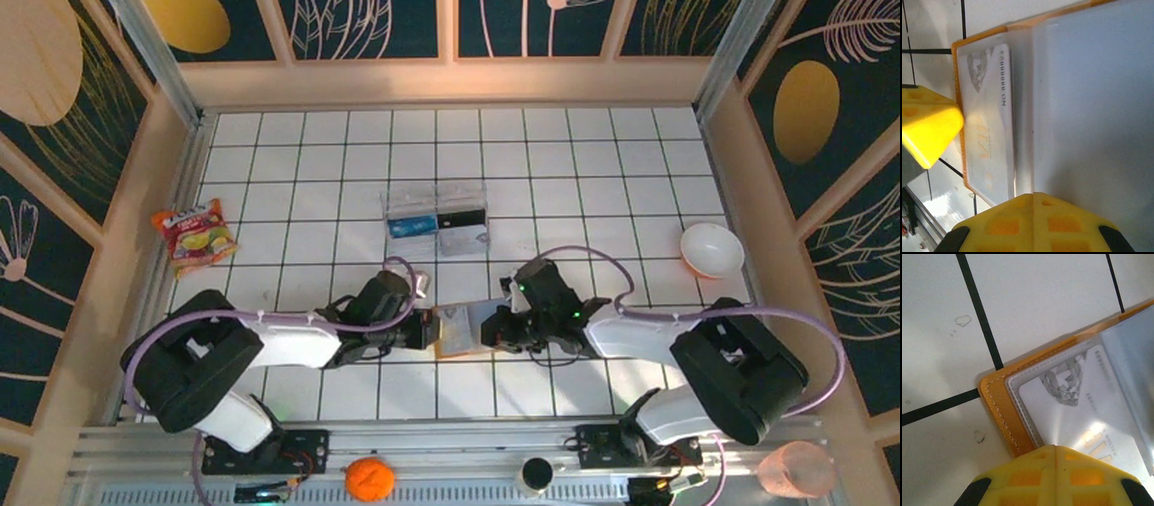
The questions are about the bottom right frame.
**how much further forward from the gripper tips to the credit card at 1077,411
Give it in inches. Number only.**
0.7

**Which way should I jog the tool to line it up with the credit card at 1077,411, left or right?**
right

